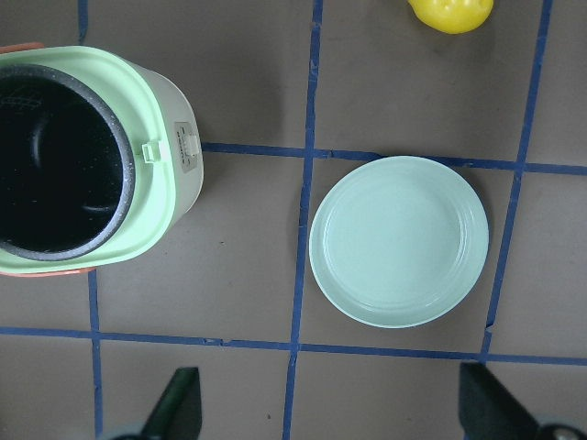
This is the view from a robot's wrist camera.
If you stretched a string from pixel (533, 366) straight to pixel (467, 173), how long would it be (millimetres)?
266 mm

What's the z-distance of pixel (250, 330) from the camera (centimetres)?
52.2 cm

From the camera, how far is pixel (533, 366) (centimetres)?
53.3 cm

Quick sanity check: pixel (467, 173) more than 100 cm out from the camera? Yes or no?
no

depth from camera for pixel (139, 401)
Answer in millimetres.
545 mm

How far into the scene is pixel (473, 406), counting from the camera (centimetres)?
13.5 cm

